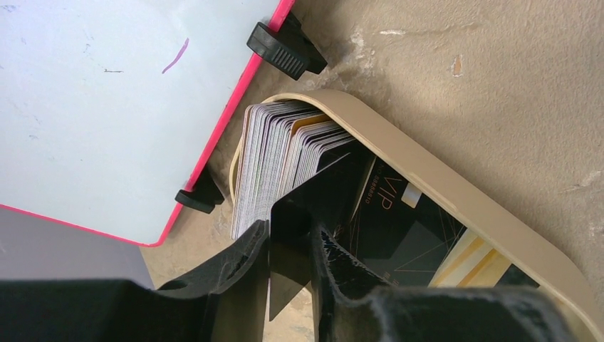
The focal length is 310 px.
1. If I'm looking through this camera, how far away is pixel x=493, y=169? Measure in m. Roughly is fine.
0.14m
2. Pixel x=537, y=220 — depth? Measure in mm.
140mm
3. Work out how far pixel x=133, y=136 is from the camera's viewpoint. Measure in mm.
212mm
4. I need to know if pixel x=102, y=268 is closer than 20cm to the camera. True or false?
false
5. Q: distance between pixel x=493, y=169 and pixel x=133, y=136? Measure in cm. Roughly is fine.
22cm
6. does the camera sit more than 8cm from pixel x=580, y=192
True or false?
true
